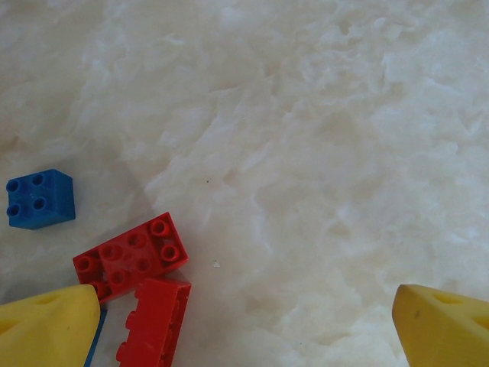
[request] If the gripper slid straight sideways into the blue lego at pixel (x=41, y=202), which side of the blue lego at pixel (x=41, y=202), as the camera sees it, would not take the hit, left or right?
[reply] left
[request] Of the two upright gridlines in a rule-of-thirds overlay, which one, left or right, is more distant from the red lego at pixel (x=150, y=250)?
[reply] right
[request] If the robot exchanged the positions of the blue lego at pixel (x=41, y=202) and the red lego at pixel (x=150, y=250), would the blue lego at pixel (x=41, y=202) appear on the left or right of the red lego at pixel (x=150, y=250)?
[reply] right
